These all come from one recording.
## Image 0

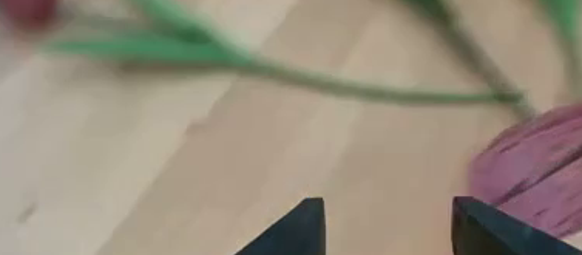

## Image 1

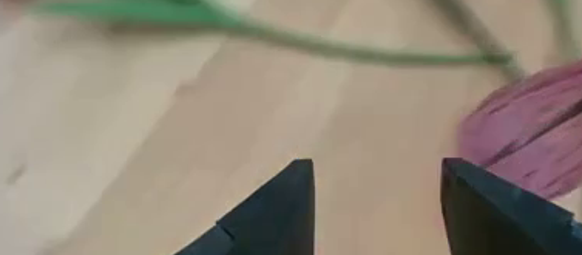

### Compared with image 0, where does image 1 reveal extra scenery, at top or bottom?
Bottom

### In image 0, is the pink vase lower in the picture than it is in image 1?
Yes

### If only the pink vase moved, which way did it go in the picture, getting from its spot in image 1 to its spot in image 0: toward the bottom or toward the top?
Toward the bottom

